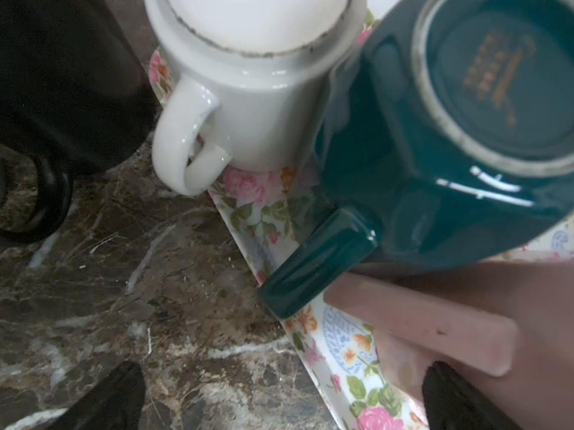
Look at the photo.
> Scanning sideways across the image, starting from which edge, left or right, would the floral tray located at (381, 418) turn up later?
A. right B. left
B. left
> Would the teal mug located at (480, 112) need a longer hook than the white mug located at (256, 27) to pull it in to the camera?
A. yes B. no
B. no
> If the arm must grab whichever item is horizontally nearer the right edge of the image, which does it take, the white mug located at (256, 27) or the teal mug located at (480, 112)?
A. the teal mug B. the white mug
A. the teal mug
> Suppose the frame were flipped horizontally; would the white mug located at (256, 27) then be leftward of the teal mug located at (480, 112)?
A. no B. yes
A. no
> If the camera were focused on the teal mug located at (480, 112), would switching to the white mug located at (256, 27) mean focusing nearer?
A. yes B. no
B. no
